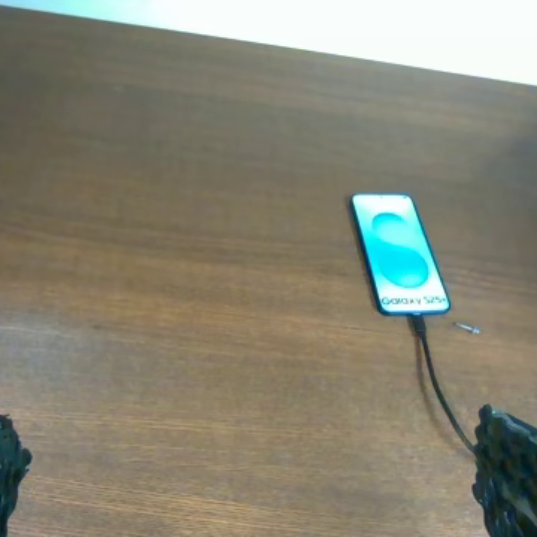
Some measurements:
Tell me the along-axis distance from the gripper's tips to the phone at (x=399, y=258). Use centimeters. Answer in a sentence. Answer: Looking down the gripper's axis, the fingertips are behind the phone at (x=399, y=258) by 39 cm.
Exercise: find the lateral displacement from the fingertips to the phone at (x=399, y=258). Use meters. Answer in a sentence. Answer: The left-right offset of the phone at (x=399, y=258) with respect to the end effector is 0.15 m to the right.
